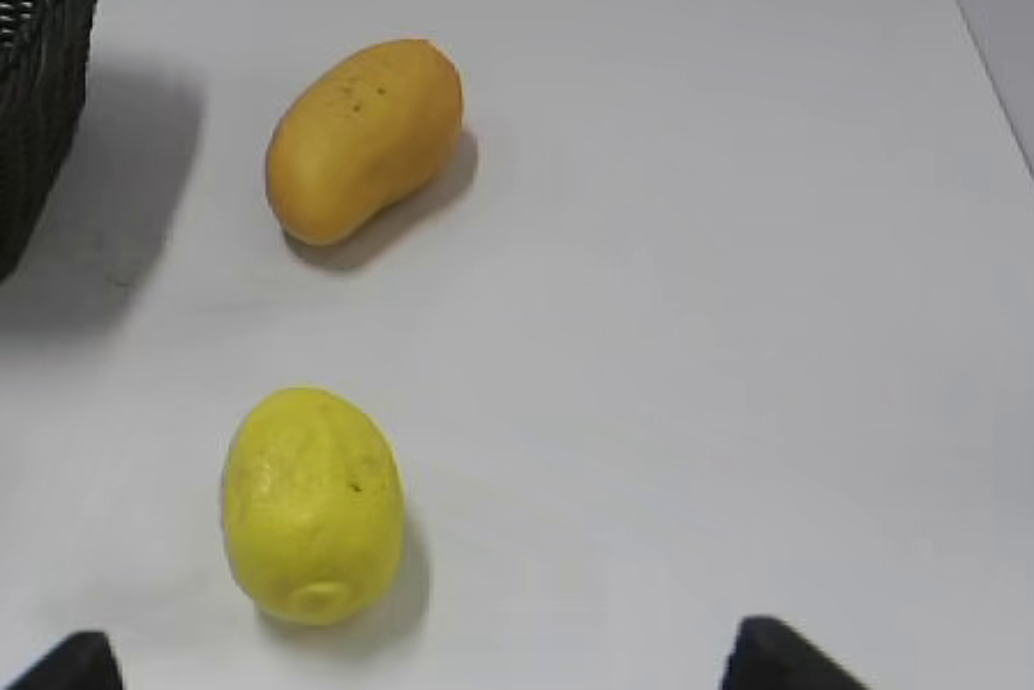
estimated width of the lemon at column 310, row 483: 2.2 inches
distance from camera to the lemon at column 310, row 483: 13.6 inches
